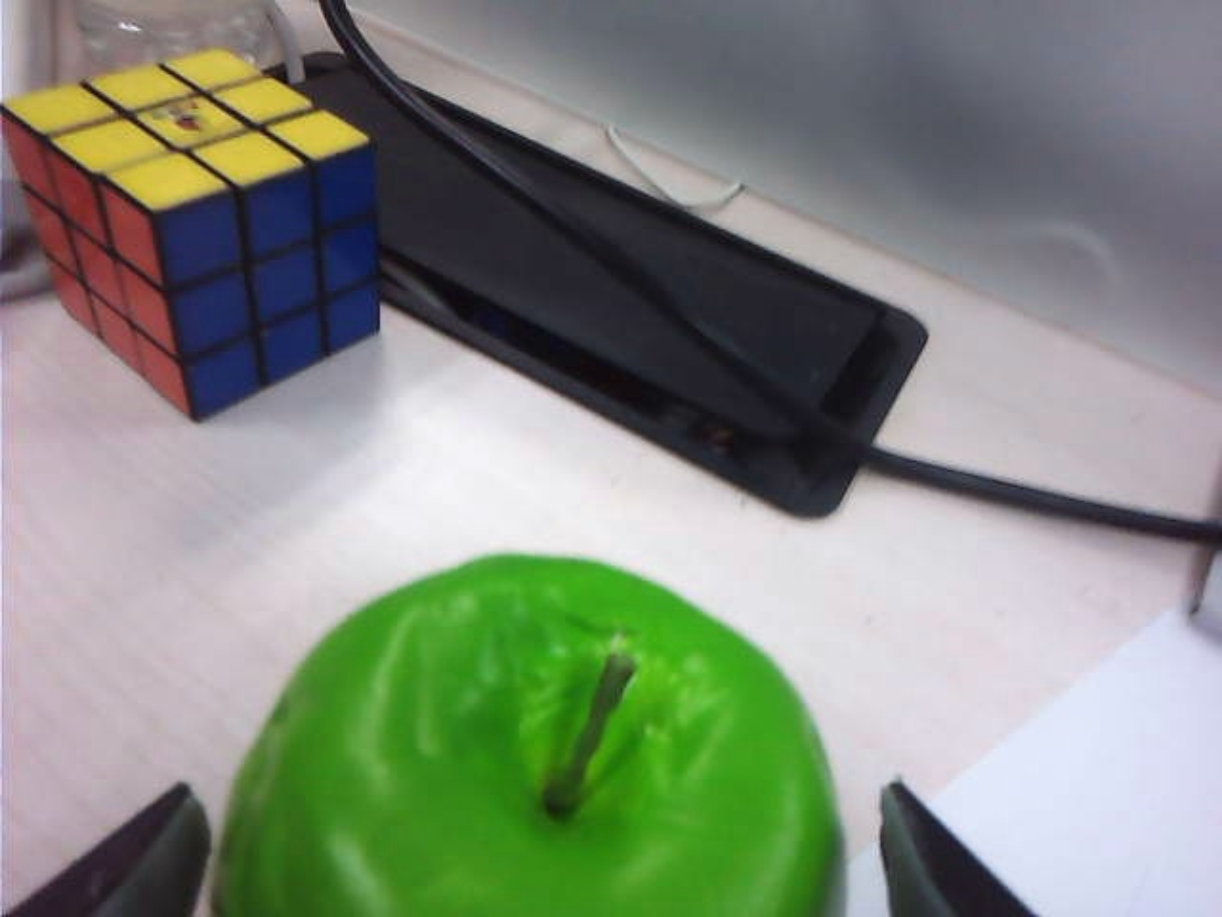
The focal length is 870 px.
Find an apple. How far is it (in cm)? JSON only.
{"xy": [535, 755], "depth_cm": 9.7}
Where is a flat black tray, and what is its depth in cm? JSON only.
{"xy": [652, 335], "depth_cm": 25.3}
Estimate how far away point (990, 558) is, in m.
0.223
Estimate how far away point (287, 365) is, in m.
0.220
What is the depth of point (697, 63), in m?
0.329
